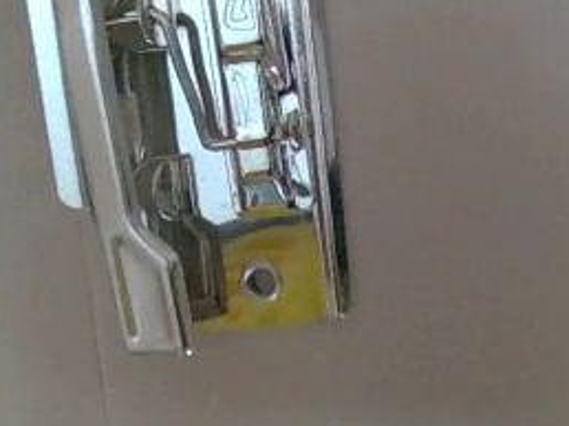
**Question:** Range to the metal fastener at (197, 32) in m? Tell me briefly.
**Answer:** Looks like 0.118m.

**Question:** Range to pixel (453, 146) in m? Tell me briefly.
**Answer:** Looks like 0.116m.

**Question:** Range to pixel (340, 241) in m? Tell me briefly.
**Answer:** Looks like 0.120m.

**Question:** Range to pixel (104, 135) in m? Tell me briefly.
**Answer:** Looks like 0.121m.

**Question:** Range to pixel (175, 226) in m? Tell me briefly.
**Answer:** Looks like 0.122m.

